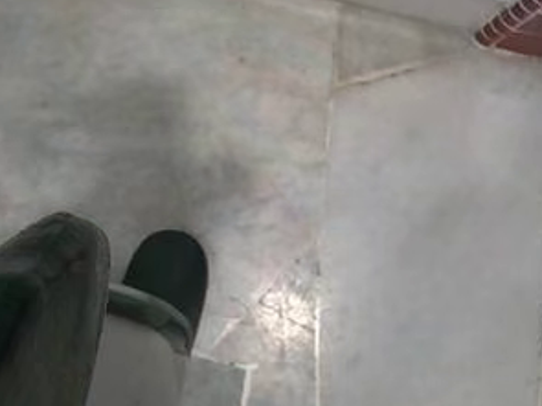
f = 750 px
- how far the spot at 33,158 from the spot at 203,353
(1) 53.6 in (2) 29.3 in (3) 16.0 in (4) 8.8 in
- 4
- how far the spot at 326,401 from the spot at 493,83
(1) 12.5 in (2) 3.2 in (3) 1.6 in (4) 6.4 in
- 1
- how far the spot at 259,160 from the spot at 243,179
- 0.9 in
- quick q: the spot at 243,179 under 17 in from the cam?
(1) No (2) Yes
- 1
- Quick one: depth of the spot at 493,83?
(1) 54.4 in (2) 6.2 in (3) 26.3 in (4) 12.7 in
- 3
- What's the range from the camera to the spot at 326,401?
(1) 25.6 in (2) 6.2 in (3) 12.6 in (4) 3.1 in
- 1
